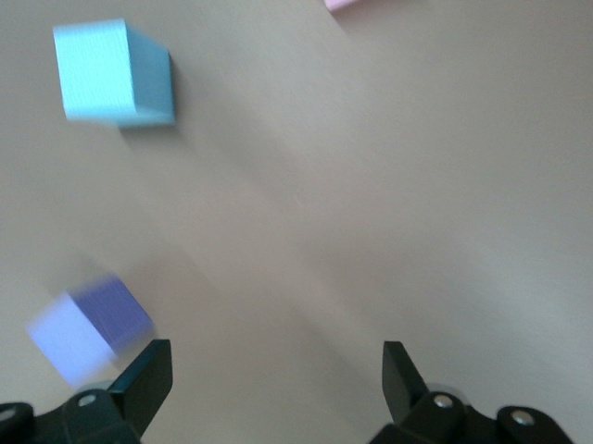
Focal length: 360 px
the surface at (23, 259) vs the surface at (497, 291) depth delta: 7.2 cm
the surface at (161, 388) depth value: 14.2 cm
the surface at (549, 245) range from camera: 28.7 cm
